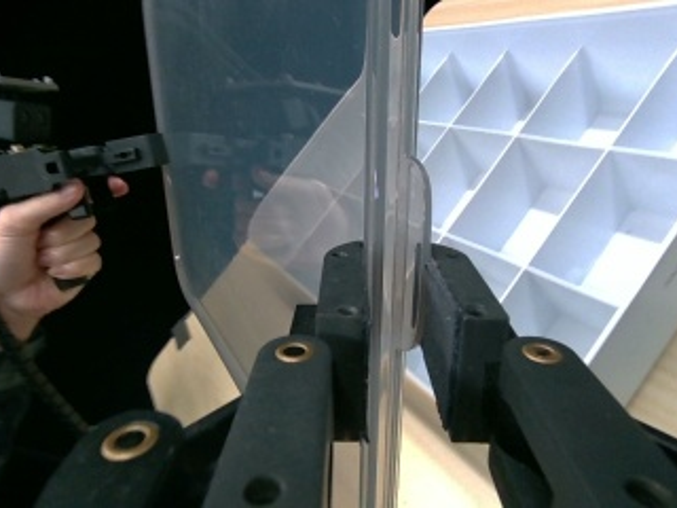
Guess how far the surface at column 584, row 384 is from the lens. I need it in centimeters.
6.2
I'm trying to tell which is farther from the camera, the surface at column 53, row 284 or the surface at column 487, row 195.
surface at column 53, row 284
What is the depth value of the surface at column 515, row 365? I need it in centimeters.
6.7
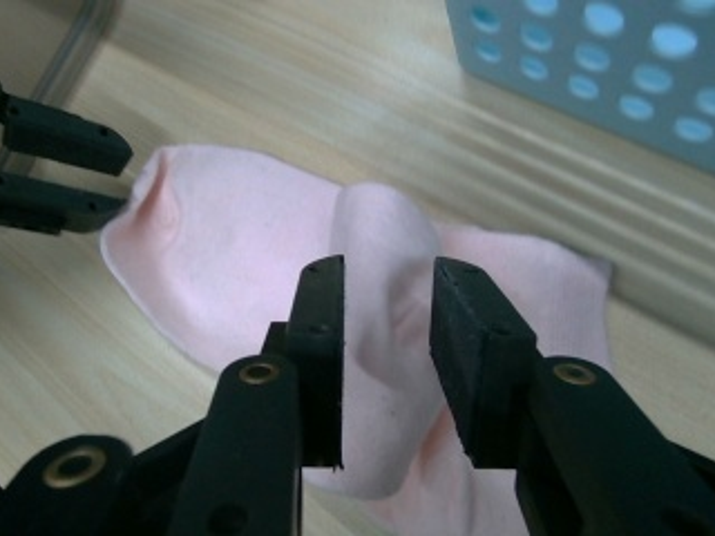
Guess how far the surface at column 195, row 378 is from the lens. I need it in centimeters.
18.1
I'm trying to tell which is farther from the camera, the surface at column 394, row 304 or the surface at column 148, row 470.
surface at column 394, row 304
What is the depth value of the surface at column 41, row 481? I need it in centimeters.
5.2
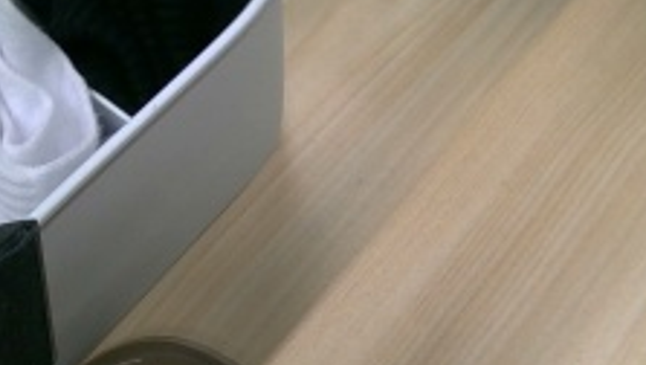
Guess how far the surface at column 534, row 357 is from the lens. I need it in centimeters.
18.1
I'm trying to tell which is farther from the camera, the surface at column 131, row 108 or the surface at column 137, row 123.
surface at column 131, row 108
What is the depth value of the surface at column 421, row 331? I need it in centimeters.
18.5
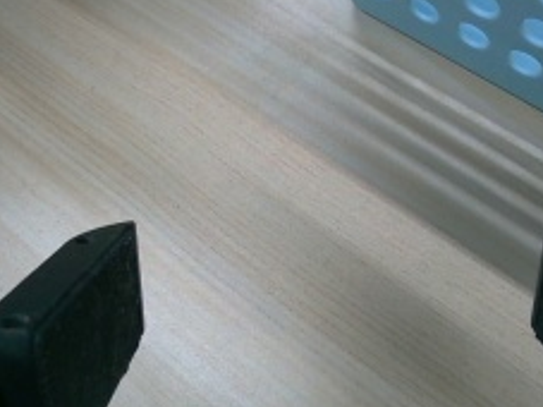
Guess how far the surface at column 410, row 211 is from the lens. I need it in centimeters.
15.2
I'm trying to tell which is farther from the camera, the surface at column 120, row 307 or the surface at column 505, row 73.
surface at column 505, row 73
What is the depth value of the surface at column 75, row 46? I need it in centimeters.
19.1
